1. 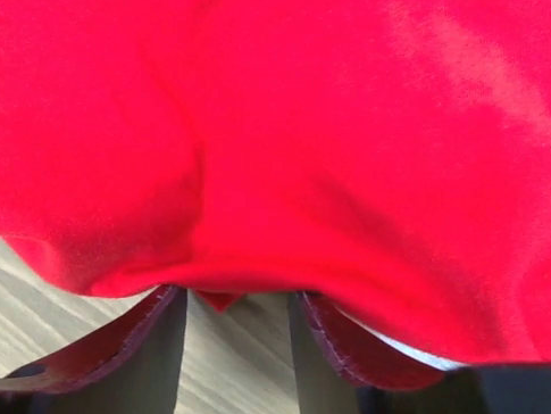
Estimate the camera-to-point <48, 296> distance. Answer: 6.4 inches
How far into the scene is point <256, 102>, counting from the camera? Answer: 5.4 inches
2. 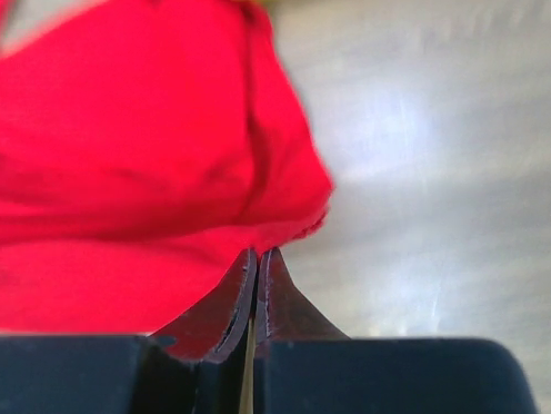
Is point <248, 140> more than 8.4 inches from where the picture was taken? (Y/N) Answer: Y
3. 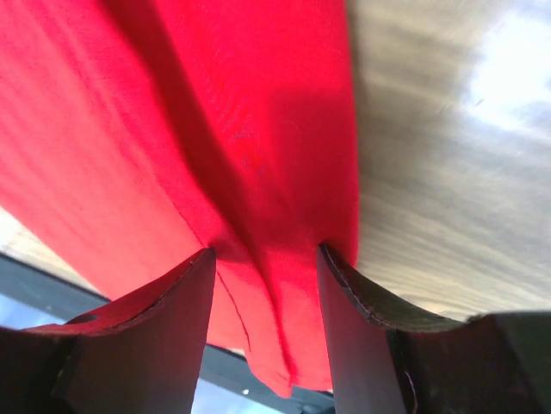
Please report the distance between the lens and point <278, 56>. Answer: 3.5 inches
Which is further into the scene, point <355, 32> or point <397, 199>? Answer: point <397, 199>
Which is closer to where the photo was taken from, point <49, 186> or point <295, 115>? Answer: point <295, 115>
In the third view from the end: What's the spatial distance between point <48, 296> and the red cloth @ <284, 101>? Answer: 4.4 inches
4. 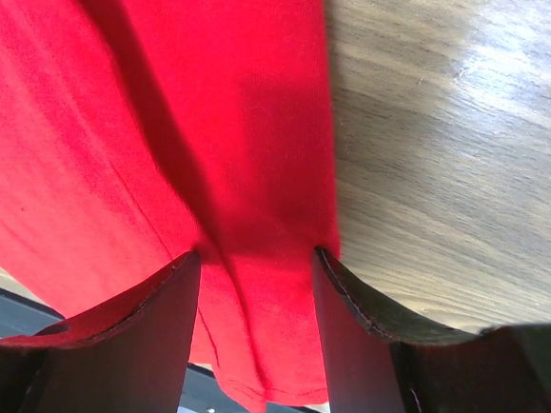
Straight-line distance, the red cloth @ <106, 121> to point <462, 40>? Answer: 4.1 inches
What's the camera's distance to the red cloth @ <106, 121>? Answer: 4.7 inches
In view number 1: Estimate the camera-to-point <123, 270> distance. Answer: 5.8 inches
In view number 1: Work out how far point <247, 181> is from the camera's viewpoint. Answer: 5.5 inches
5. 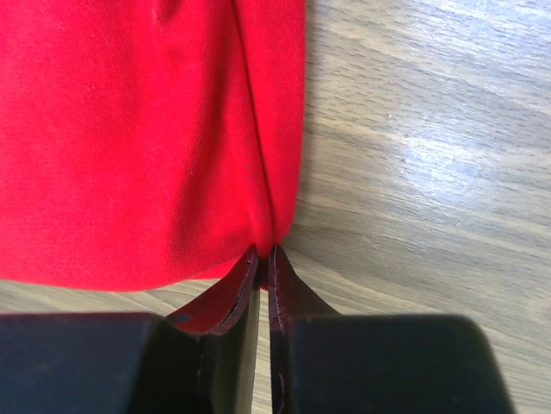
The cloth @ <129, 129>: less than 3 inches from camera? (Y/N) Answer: N
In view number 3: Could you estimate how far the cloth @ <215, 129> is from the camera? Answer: 4.4 inches
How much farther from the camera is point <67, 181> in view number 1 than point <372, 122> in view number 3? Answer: 1.7 inches
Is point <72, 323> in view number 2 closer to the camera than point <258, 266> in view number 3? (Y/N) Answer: N
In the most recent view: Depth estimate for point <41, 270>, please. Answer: 6.4 inches
